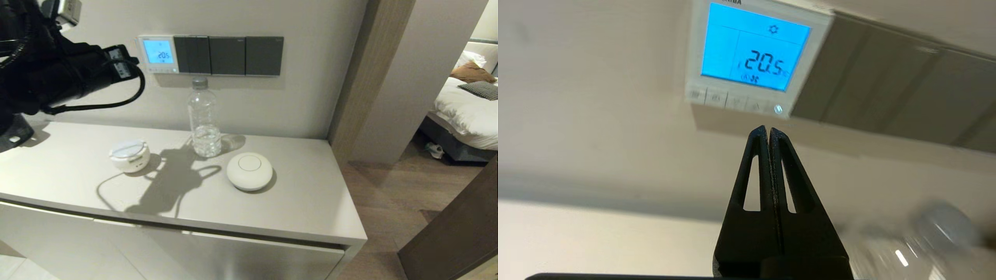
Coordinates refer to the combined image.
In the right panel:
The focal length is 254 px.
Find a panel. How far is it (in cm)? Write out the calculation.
Location: (750, 54)
Edges: (688, 44), (811, 64)
Span in the image = √((811 − 688)² + (64 − 44)²) = 125 px
Physical span ≈ 8.4 cm
Depth = focal length × physical span ÷ span in the image = 254 × 8.4 ÷ 125 = 17.1 cm
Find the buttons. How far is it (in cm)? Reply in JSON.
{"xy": [731, 99], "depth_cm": 19.5}
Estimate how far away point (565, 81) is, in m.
0.202
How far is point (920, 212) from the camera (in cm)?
34.3
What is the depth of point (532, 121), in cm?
23.1
